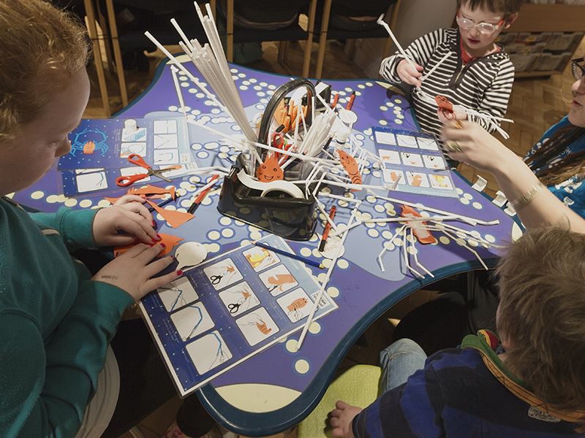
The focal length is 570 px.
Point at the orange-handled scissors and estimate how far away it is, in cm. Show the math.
Position in the image: (142, 176)
Endpoints: (115, 179), (180, 166)
Size in the image = √((180 − 115)² + (179 − 166)²) = 66 px
Real size ≈ 12.6 cm
Depth = focal length × real size ÷ size in the image = 570 × 12.6 ÷ 66 = 108.8 cm
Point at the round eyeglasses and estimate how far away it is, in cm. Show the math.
Position in the image: (479, 26)
Endpoints: (455, 20), (497, 28)
Size in the image = √((497 − 455)² + (28 − 20)²) = 43 px
Real size ≈ 10.7 cm
Depth = focal length × real size ÷ size in the image = 570 × 10.7 ÷ 43 = 141.8 cm
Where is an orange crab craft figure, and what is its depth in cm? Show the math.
Position in the image: (417, 225)
Endpoints: (403, 205), (431, 243)
Size in the image = √((431 − 403)² + (243 − 205)²) = 47 px
Real size ≈ 9.1 cm
Depth = focal length × real size ÷ size in the image = 570 × 9.1 ÷ 47 = 110.4 cm
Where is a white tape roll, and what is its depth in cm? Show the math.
Position in the image: (270, 185)
Endpoints: (238, 178), (303, 194)
Size in the image = √((303 − 238)² + (194 − 178)²) = 67 px
Real size ≈ 12.1 cm
Depth = focal length × real size ÷ size in the image = 570 × 12.1 ÷ 67 = 102.9 cm
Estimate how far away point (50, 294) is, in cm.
81.4
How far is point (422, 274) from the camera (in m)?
1.030
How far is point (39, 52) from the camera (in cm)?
70.5
